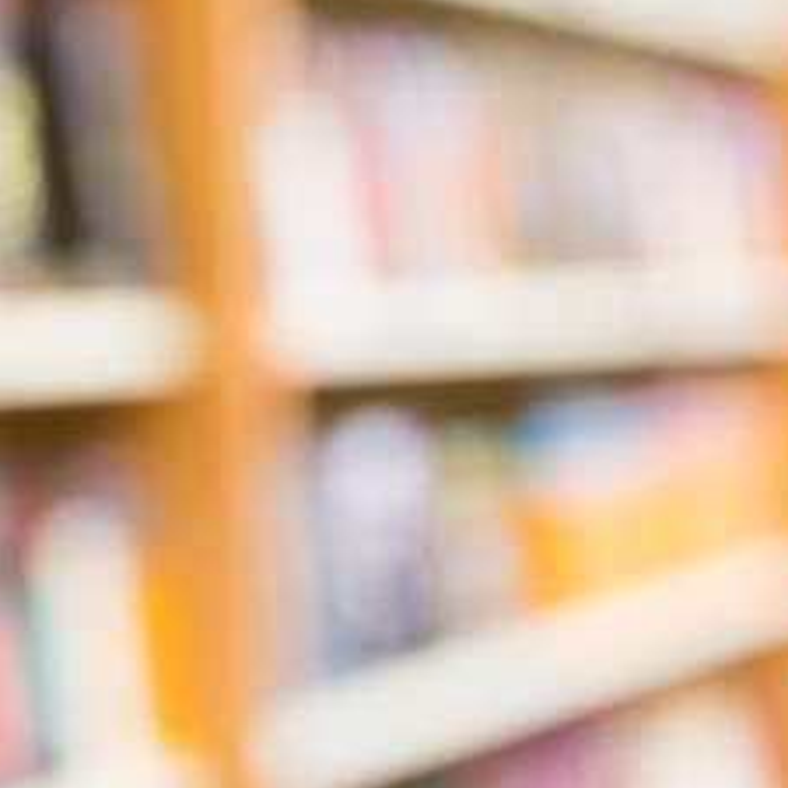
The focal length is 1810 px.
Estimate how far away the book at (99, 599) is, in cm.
128.5
